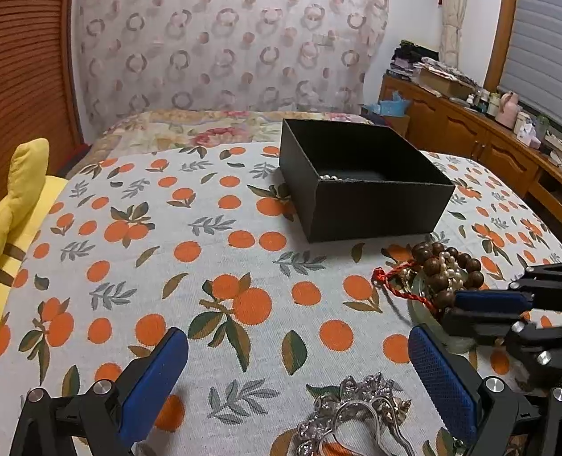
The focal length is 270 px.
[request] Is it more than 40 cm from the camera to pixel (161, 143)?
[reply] yep
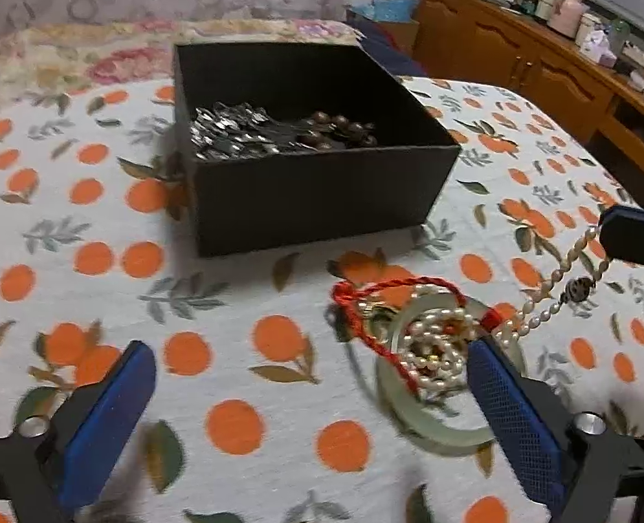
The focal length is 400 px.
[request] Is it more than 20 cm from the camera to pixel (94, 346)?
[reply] nope
